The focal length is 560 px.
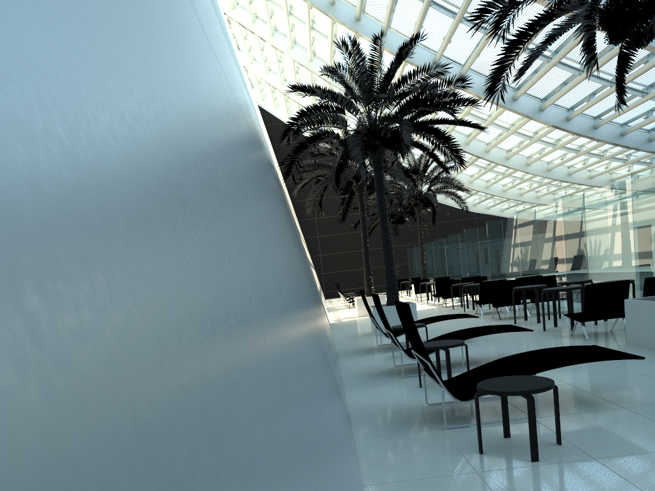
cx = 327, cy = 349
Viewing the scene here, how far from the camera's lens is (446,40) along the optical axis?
54.1 ft

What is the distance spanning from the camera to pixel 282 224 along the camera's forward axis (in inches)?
232

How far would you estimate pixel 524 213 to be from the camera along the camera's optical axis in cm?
1530

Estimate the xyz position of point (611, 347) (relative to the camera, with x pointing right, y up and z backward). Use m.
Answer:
(4.06, 0.03, -7.99)

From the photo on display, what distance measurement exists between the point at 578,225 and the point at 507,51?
5.64m

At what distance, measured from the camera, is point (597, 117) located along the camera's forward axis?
731 inches

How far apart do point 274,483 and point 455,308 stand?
17.5 metres

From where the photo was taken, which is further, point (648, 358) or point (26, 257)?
point (648, 358)

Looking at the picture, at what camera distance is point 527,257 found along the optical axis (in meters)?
15.5

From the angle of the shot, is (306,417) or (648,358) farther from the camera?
(648,358)

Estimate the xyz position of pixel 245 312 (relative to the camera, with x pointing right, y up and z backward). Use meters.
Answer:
(-0.20, 0.09, -1.35)

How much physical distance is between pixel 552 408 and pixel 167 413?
5210 millimetres

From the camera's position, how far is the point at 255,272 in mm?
1861

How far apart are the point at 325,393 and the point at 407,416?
7.95ft

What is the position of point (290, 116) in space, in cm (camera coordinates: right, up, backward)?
(-236, 1499, -3583)

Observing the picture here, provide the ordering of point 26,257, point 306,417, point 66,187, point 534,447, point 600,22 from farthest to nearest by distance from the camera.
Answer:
point 600,22 > point 534,447 > point 306,417 > point 66,187 > point 26,257

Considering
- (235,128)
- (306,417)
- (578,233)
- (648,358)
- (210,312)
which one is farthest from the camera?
(578,233)

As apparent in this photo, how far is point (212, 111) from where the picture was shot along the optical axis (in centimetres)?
234

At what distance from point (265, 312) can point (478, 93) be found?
19.3m

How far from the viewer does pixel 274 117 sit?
36.3 m

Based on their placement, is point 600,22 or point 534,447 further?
point 600,22

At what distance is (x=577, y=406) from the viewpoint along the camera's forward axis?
5.19m

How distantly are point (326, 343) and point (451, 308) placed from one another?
1200 centimetres
